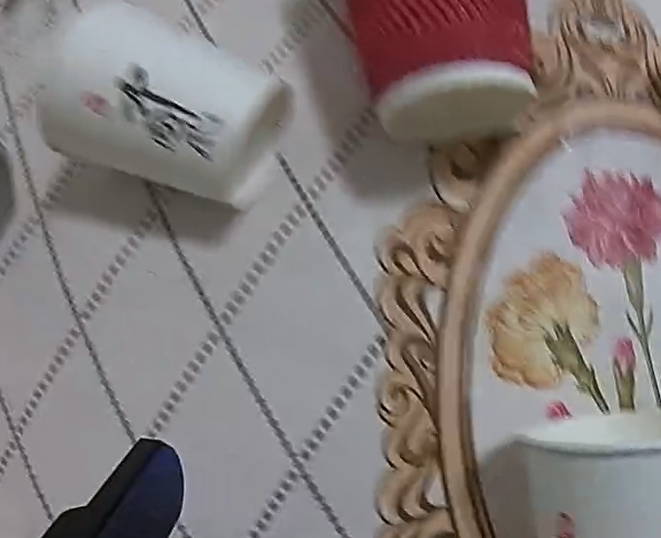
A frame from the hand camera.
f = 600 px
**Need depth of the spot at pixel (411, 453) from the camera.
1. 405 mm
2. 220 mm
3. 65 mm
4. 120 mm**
2. 220 mm

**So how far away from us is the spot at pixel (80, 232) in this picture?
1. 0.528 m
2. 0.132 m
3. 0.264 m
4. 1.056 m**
3. 0.264 m

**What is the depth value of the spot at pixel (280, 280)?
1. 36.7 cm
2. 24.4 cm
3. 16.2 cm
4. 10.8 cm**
2. 24.4 cm

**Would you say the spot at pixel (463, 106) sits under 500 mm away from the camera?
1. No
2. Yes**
2. Yes

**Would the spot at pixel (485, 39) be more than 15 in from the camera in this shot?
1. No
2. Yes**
1. No

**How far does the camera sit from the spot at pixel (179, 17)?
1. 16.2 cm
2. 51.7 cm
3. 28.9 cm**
3. 28.9 cm

